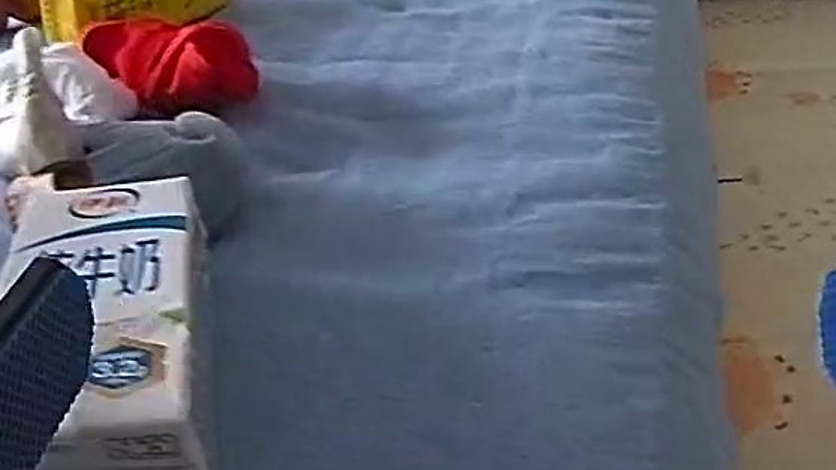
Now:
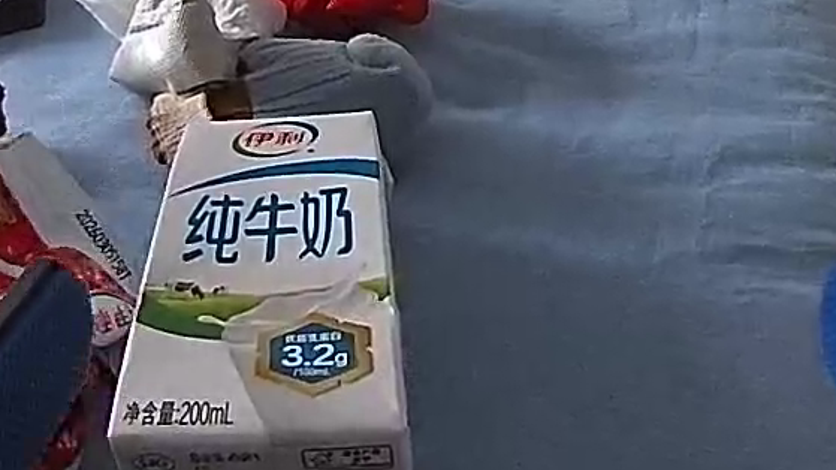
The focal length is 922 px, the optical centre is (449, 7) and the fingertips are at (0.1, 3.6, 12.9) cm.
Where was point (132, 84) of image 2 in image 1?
out of view
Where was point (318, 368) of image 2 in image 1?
[120, 378]
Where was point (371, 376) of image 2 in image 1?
[163, 382]
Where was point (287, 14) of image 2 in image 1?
[137, 100]
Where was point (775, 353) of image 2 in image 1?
[554, 364]
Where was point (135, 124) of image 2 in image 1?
out of view
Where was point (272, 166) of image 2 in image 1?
[99, 225]
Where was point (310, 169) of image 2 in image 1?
[130, 226]
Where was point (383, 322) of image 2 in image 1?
[177, 341]
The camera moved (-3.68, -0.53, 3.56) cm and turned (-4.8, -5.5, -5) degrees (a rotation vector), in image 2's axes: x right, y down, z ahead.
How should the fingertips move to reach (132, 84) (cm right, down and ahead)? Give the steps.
Match in image 1: out of view, so can't triangulate
Depth ≈ 31.1 cm
Right of the camera ≈ -11.2 cm
Down from the camera ≈ 2.7 cm
Offset = (right, down, depth) - fingertips = (-11.2, 2.7, 31.1) - (0.1, 3.6, 12.9) = (-11.3, -0.9, 18.2) cm
If I closed now, would that point be between the fingertips? no
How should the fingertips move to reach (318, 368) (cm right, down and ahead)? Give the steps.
Match in image 1: (120, 378)
Lens distortion: too large to triangulate
Depth ≈ 15.3 cm
Right of the camera ≈ -2.3 cm
Down from the camera ≈ 6.4 cm
Offset = (right, down, depth) - fingertips = (-2.3, 6.4, 15.3) - (0.1, 3.6, 12.9) = (-2.4, 2.8, 2.4) cm
If I closed now, would that point be between the fingertips? no
